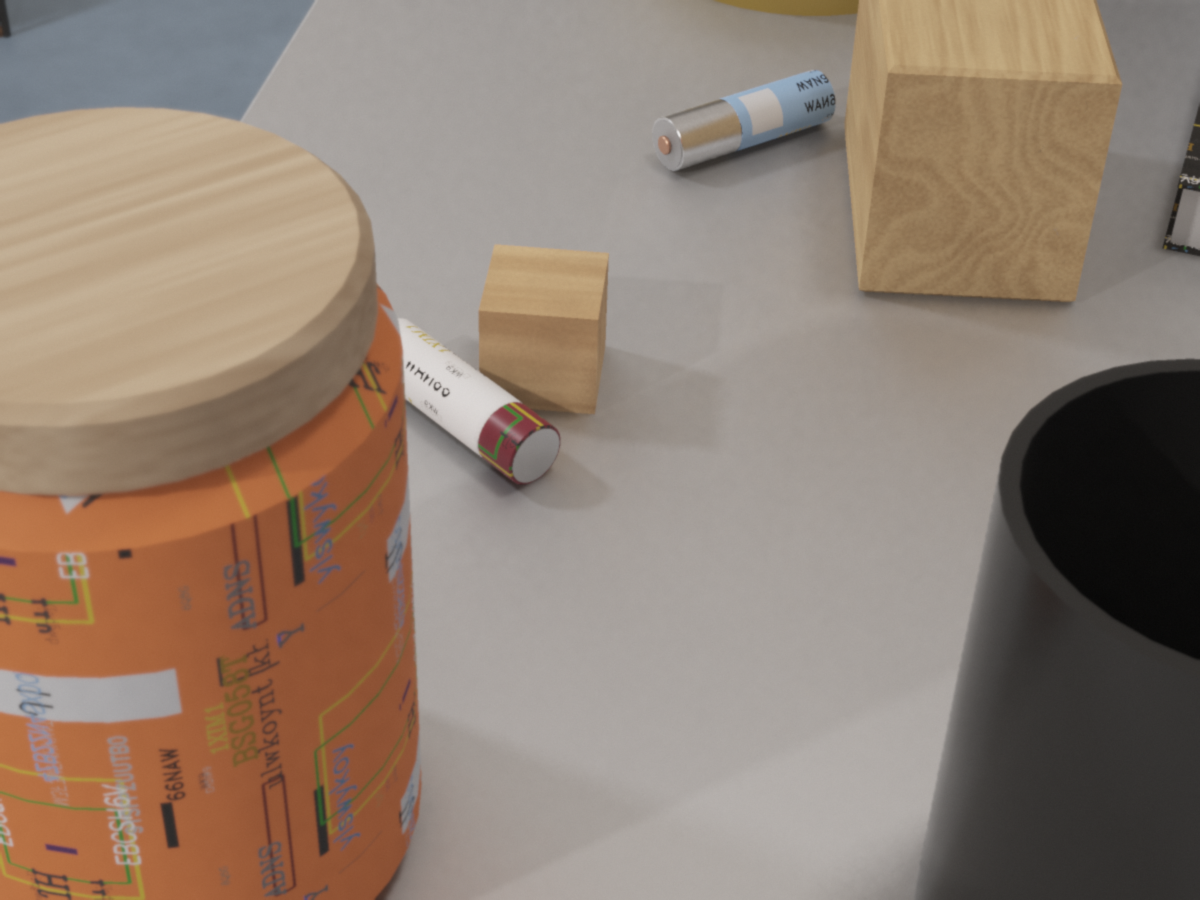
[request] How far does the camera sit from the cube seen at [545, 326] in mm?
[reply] About 428 mm from the camera.
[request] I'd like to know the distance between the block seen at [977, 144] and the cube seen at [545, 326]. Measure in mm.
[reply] About 109 mm apart.
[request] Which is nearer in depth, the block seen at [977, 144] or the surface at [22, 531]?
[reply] Closer: the surface at [22, 531]
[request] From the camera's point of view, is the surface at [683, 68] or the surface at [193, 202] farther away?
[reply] The farther one is the surface at [683, 68].
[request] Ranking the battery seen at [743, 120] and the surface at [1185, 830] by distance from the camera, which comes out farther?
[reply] I'd go with the battery seen at [743, 120].
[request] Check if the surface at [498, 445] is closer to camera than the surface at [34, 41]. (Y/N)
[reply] Y
